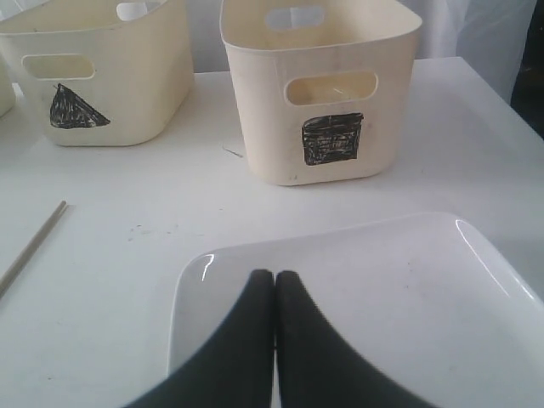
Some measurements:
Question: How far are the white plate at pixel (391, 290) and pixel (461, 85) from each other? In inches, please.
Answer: My estimate is 16.5 inches.

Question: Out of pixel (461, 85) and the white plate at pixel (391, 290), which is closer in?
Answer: The closer one is the white plate at pixel (391, 290).

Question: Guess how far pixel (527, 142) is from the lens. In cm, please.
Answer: Maybe 47.9 centimeters.

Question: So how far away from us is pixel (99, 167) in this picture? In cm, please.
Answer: 51.4 centimeters, roughly.

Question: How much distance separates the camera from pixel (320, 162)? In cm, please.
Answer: Depth: 41.0 centimeters.

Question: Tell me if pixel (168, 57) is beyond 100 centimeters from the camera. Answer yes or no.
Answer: No.

